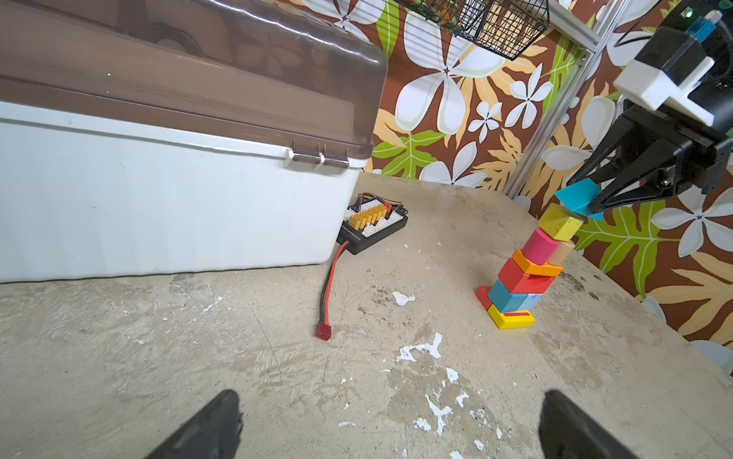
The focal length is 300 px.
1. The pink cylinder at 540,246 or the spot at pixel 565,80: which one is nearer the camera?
pink cylinder at 540,246
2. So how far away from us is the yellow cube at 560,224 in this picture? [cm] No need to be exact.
32
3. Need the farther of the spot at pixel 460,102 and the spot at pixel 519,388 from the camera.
spot at pixel 460,102
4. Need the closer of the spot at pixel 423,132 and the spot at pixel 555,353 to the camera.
spot at pixel 555,353
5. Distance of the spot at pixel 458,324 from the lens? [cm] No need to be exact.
36
